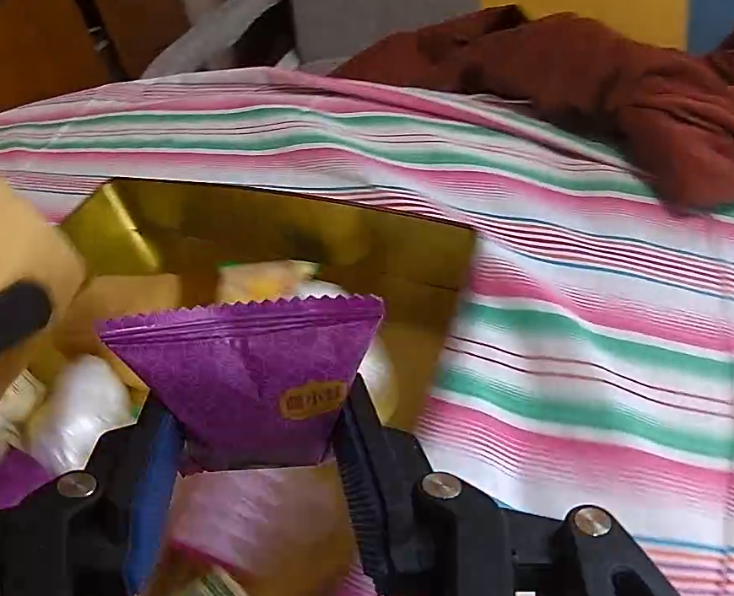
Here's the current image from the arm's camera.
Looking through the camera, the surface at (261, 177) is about 0.394 m away.
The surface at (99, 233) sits 0.344 m from the camera.
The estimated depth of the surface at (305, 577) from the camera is 0.188 m.
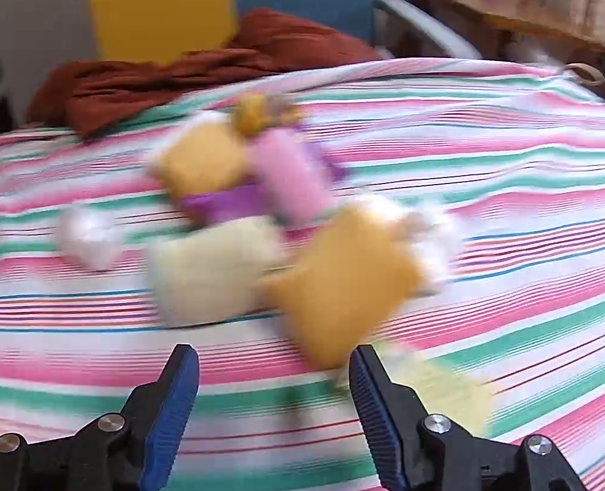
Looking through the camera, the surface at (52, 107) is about 0.379 m away.
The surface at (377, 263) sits 0.175 m from the camera.
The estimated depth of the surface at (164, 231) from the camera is 0.266 m.
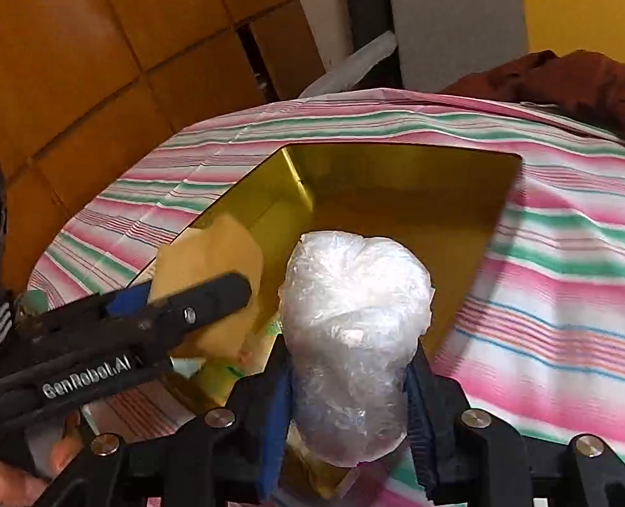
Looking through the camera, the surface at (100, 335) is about 0.121 m away.
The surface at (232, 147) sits 0.646 m from the camera.
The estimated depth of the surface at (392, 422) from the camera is 0.103 m.
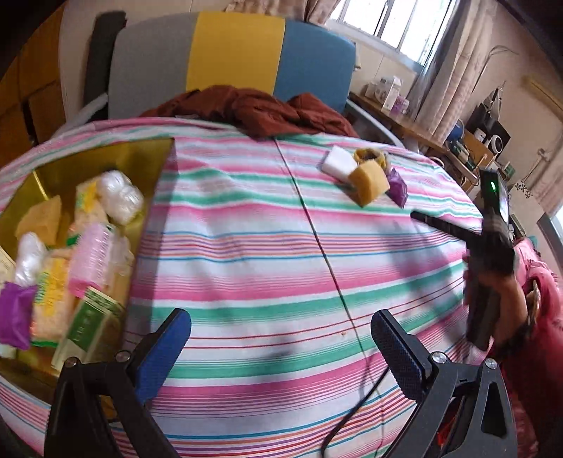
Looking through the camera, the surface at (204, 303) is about 0.164 m away.
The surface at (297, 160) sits 0.335 m from the camera.
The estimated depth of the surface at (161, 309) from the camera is 0.150 m.
